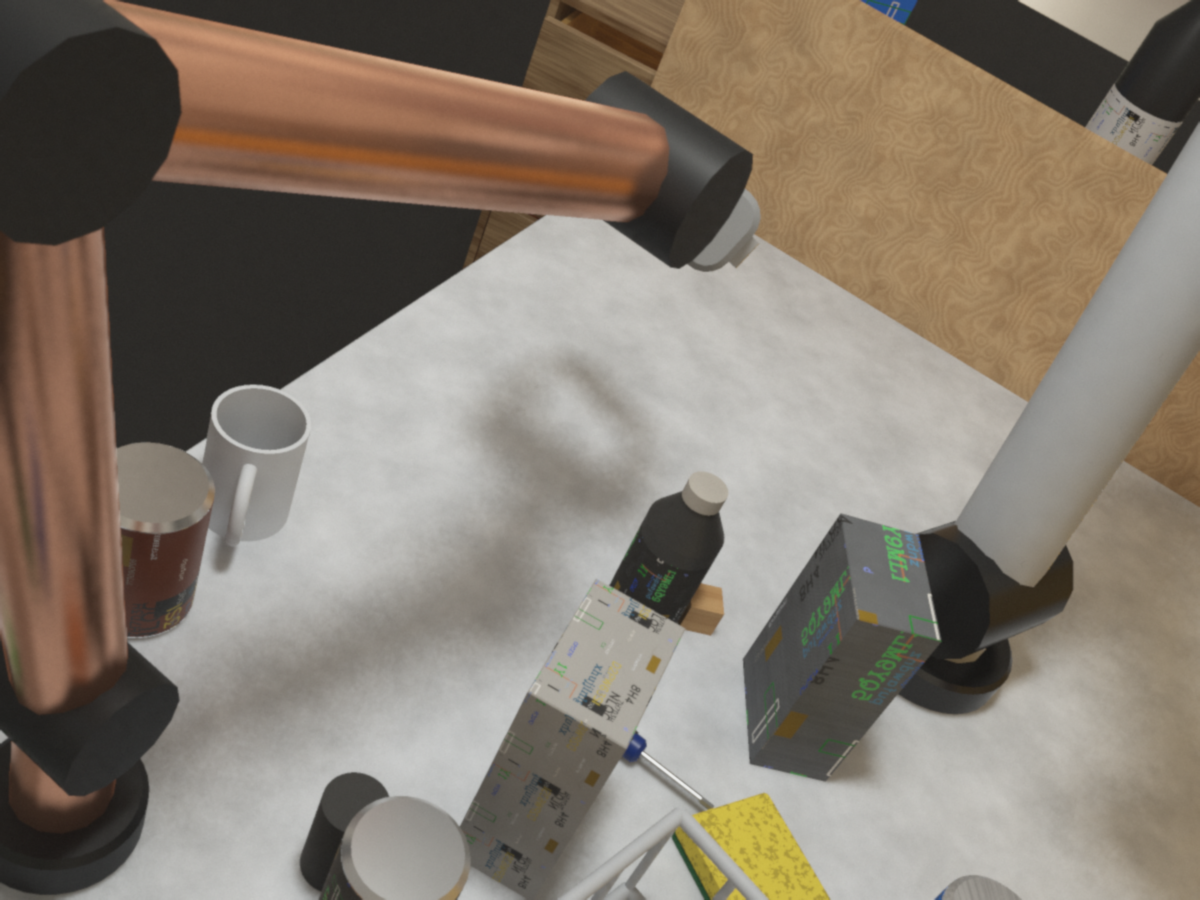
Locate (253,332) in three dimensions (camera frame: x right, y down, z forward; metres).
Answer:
(-0.542, -0.184, 2.010)

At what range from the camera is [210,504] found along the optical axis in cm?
77.9

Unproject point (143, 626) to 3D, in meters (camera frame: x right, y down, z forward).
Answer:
(-0.288, 0.111, 0.809)

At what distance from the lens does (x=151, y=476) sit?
0.775 meters

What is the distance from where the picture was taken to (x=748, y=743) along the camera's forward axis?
92.5cm

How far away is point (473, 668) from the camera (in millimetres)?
892

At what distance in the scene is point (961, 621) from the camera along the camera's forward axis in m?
0.953

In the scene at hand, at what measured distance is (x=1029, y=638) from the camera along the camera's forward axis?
1.115 metres

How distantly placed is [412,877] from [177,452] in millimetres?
313

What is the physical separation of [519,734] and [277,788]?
179mm

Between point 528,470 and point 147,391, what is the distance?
993mm

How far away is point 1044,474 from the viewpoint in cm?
89.6

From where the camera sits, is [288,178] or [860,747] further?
[860,747]

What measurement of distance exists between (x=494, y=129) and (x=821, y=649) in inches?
18.24

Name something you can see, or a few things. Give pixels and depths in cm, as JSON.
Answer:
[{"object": "box", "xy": [838, 648], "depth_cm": 82.5}, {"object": "can", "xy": [161, 533], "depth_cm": 75.3}]

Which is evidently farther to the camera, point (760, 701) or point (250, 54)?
point (760, 701)

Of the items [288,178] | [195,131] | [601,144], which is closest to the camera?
[195,131]

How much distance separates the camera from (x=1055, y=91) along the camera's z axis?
4.060 meters
